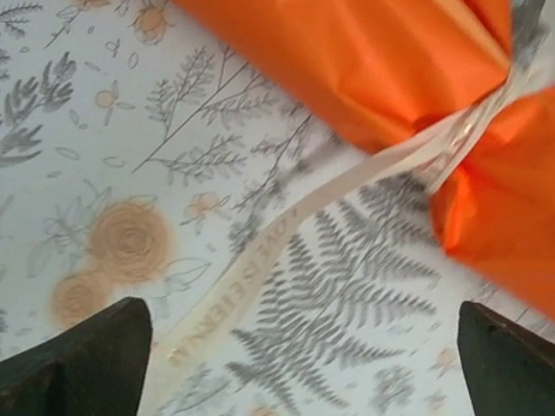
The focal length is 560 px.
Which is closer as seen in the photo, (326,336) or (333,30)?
(333,30)

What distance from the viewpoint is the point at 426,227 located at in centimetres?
30.9

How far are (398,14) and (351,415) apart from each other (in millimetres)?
211

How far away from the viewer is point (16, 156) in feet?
0.990

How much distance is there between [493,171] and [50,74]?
23.4cm

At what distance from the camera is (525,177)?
0.846 ft

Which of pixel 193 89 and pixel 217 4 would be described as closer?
pixel 217 4

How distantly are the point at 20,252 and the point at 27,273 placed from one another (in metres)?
0.012

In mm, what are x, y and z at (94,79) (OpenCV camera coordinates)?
(-98, -68, 304)

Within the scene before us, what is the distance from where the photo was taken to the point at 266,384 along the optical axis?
0.304 metres

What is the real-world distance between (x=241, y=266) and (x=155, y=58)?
0.122 meters

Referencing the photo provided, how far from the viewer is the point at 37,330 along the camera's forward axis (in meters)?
0.300

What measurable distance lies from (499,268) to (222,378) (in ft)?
0.516

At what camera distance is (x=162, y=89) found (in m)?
0.305

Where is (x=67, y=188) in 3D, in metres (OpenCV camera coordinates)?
(-0.113, -0.010, 0.302)

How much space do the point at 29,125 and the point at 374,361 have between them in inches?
8.98

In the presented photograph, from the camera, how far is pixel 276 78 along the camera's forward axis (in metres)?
0.279

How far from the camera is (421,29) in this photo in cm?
25.5

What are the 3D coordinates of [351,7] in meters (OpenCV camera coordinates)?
(0.033, -0.089, 0.252)

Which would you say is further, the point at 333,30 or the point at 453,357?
the point at 453,357

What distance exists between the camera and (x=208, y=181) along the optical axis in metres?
0.305
